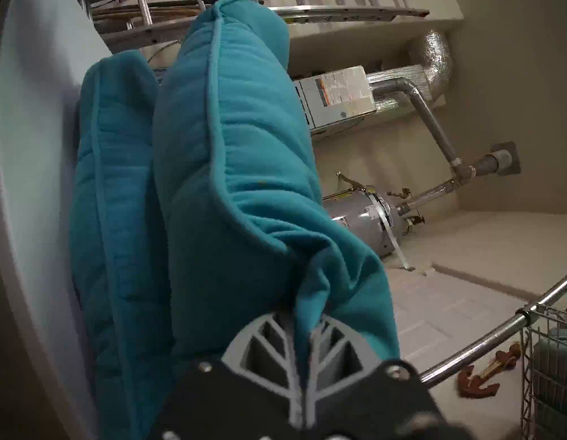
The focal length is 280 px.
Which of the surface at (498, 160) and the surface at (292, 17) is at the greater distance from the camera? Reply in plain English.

From the camera's viewpoint, the farther of the surface at (498, 160) and the surface at (292, 17) is the surface at (498, 160).

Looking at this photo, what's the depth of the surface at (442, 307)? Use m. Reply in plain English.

The camera sees the surface at (442, 307) at a depth of 1.39 meters.

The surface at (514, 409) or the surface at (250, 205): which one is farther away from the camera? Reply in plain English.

Between the surface at (514, 409) and the surface at (250, 205), the greater distance from the camera belongs to the surface at (514, 409).

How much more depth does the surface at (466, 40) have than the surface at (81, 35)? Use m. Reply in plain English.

Along the optical axis, the surface at (466, 40) lies beyond the surface at (81, 35) by 1.75 meters.

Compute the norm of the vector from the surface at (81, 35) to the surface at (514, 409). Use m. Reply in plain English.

Measured in 3D, the distance from the surface at (81, 35) to the surface at (514, 409) is 1.32 meters.

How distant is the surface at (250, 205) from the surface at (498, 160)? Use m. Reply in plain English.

Measured in 3D, the distance from the surface at (498, 160) to the surface at (250, 205) is 2.75 meters.

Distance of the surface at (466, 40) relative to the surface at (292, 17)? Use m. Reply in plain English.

In the real scene, the surface at (292, 17) and the surface at (466, 40) are separated by 1.66 meters, point to point.

